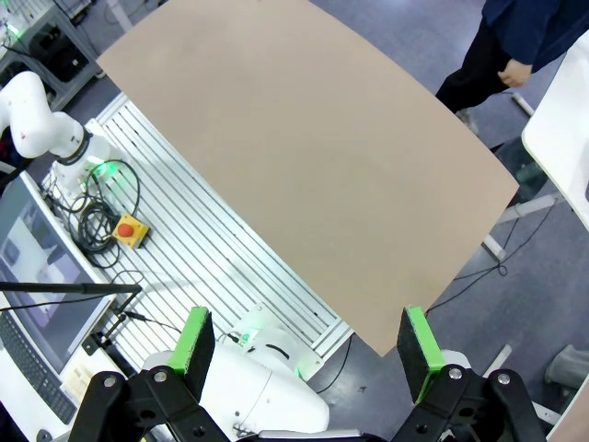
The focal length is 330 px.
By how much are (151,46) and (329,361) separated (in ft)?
5.053

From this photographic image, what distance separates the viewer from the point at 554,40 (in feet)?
2.450

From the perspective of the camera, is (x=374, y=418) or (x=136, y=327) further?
(x=374, y=418)

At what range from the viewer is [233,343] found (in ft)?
2.700

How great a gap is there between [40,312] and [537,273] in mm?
2386

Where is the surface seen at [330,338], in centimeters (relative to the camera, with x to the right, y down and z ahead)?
(9.1, 29.2, 85.6)

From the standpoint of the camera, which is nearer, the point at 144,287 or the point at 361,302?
the point at 361,302

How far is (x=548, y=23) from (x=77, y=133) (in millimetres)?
1469

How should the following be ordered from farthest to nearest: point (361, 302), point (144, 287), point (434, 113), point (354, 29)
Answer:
1. point (354, 29)
2. point (144, 287)
3. point (434, 113)
4. point (361, 302)

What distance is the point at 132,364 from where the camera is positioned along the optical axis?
845 mm

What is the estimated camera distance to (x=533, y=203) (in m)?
1.091

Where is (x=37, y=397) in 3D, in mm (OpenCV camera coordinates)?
(-871, 566, 764)

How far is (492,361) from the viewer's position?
5.076 feet

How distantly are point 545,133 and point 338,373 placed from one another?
1.382 meters

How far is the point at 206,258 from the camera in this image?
34.97 inches

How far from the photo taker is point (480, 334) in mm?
1574

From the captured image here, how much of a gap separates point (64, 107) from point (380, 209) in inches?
88.80

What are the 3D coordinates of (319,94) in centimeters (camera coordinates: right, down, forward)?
(6.0, -34.5, 81.1)

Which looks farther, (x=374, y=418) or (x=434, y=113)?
(x=374, y=418)

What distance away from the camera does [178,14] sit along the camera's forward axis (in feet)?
2.824

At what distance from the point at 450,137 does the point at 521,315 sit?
4.609 ft

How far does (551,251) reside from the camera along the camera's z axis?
64.27 inches

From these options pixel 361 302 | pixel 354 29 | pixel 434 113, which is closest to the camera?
pixel 361 302
